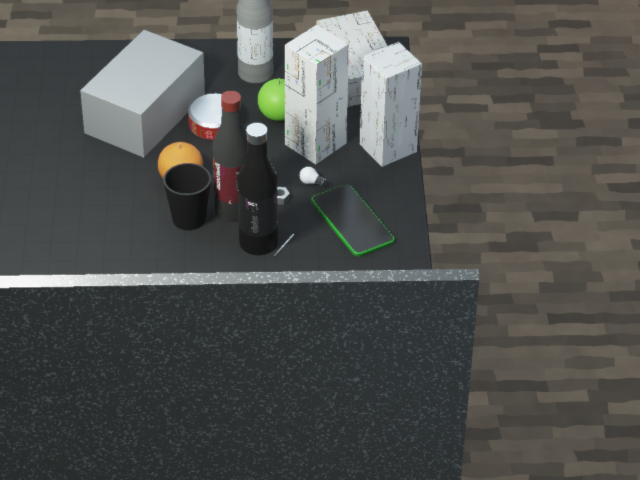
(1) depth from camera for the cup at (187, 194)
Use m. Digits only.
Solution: 3.09
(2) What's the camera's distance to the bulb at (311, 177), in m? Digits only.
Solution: 3.22
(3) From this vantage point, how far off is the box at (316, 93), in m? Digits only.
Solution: 3.16
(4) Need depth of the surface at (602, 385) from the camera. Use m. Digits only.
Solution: 3.98
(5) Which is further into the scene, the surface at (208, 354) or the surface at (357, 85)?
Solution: surface at (357, 85)
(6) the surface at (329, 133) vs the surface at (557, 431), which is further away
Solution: surface at (557, 431)
